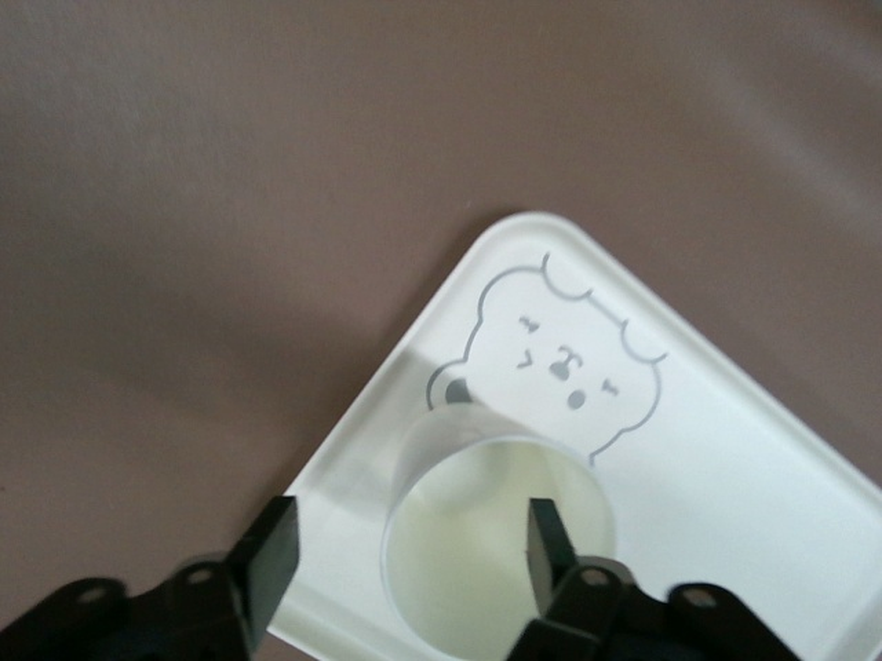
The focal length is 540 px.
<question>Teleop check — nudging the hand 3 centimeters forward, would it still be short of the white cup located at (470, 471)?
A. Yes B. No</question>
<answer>A</answer>
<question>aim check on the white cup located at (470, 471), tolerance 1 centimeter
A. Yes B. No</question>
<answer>B</answer>
